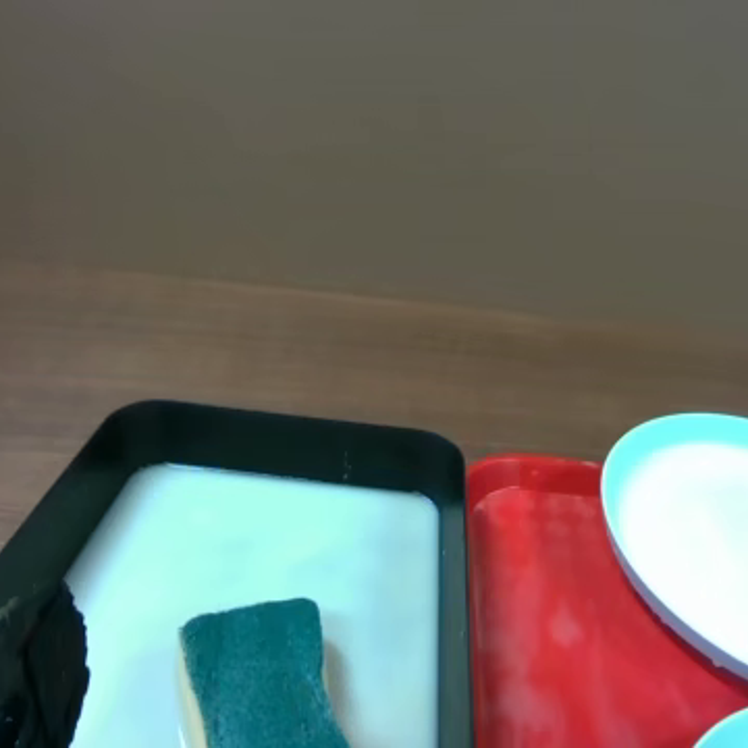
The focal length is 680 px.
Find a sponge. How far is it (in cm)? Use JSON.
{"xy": [256, 705], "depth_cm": 23.0}
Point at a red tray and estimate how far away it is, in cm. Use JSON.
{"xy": [589, 676], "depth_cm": 28.8}
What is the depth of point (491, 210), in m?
0.583
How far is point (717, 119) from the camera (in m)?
0.539
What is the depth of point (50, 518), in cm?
29.1
